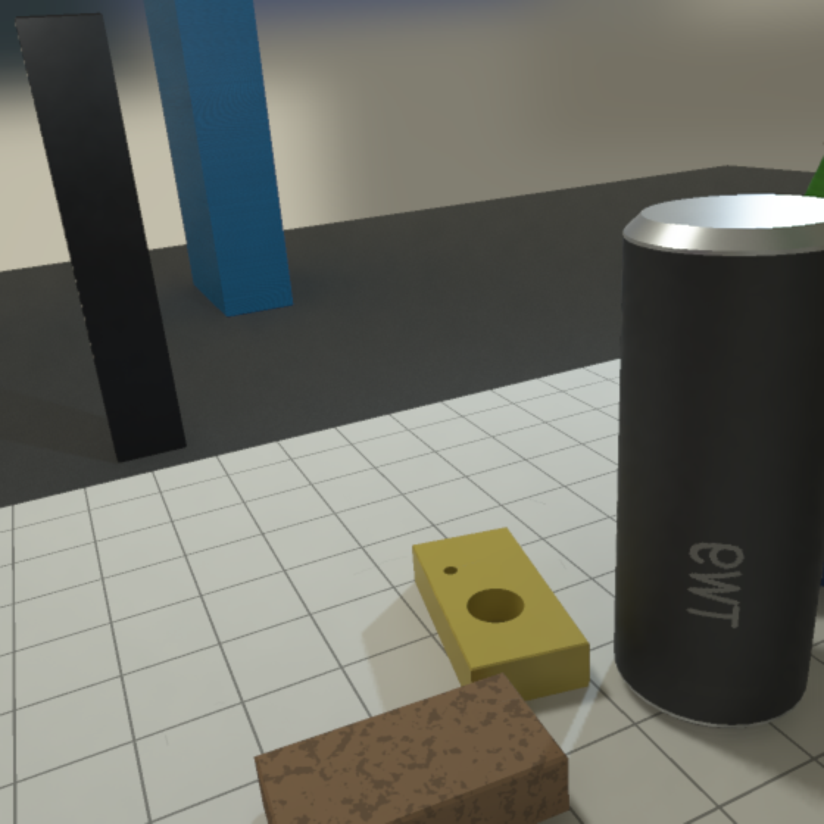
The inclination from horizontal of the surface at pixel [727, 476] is 90 deg.
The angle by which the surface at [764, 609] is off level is 90 deg.
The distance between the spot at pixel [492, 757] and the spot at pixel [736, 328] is 11 cm.
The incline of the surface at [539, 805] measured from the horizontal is 90 deg.
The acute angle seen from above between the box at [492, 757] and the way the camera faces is 70 deg.
